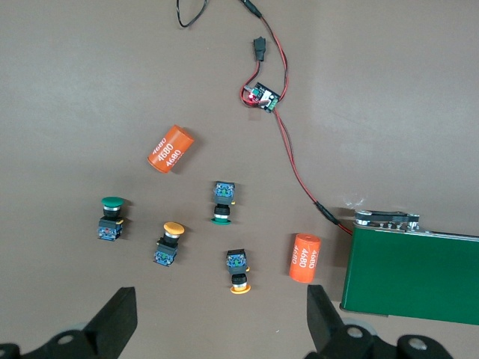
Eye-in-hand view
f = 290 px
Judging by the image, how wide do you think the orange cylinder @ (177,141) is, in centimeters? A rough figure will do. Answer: Around 4 centimeters across.
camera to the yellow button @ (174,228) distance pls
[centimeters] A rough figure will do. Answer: Roughly 54 centimeters.
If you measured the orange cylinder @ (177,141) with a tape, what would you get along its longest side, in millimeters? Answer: That's around 84 millimeters.
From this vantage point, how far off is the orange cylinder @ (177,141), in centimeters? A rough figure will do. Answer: 50 centimeters, roughly.
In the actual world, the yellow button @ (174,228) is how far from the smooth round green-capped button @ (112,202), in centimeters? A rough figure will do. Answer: Around 12 centimeters, point to point.
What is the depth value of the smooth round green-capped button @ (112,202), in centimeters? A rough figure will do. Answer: The depth is 54 centimeters.
